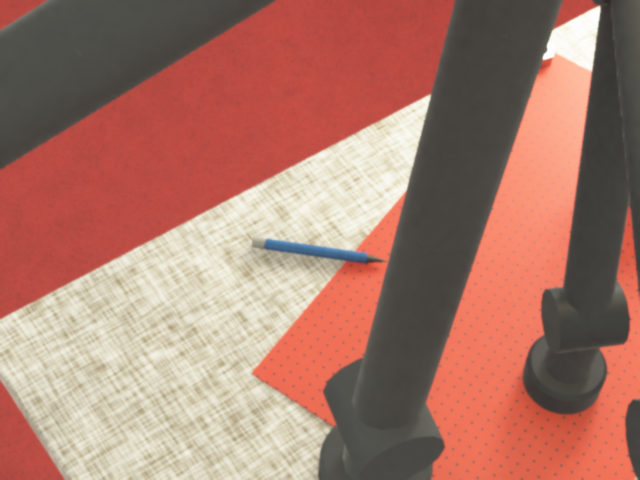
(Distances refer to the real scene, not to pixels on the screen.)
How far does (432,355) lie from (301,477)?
0.28 meters

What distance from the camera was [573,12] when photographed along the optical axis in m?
2.99

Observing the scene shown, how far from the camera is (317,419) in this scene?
53.86 inches

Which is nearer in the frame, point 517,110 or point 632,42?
point 517,110

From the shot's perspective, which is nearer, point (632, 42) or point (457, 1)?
point (457, 1)

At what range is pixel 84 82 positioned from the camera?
71.5 centimetres

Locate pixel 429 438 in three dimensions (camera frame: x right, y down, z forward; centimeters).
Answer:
(9.1, 16.6, 119.9)

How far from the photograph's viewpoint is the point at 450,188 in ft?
3.07

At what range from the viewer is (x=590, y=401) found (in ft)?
4.49

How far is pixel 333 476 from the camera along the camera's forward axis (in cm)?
129.4

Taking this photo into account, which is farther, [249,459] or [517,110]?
[249,459]

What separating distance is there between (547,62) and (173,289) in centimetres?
51.0

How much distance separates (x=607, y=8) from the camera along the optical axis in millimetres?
1088

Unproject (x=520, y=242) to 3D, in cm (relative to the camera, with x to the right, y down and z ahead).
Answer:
(20.9, 0.3, 149.3)

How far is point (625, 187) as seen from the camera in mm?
1187

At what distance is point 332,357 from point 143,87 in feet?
4.99

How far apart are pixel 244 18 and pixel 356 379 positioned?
553mm
